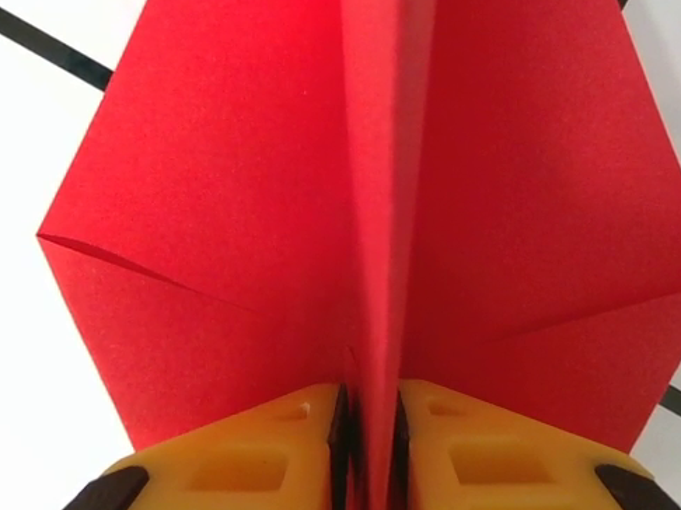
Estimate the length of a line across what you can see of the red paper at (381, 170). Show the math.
Real size ≈ 10.2 cm
Edges: (64, 296), (639, 68)
Size in the image = √((639 − 64)² + (296 − 68)²) = 619 px
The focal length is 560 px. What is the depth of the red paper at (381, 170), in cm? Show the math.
Distance = focal length × real size ÷ size in the image = 560 × 10.2 ÷ 619 = 9.2 cm
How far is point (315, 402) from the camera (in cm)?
8.0
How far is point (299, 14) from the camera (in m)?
0.089
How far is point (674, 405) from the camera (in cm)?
9.7
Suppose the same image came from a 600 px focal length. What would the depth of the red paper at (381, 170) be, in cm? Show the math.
Distance = focal length × real size ÷ size in the image = 600 × 10.2 ÷ 619 = 9.9 cm
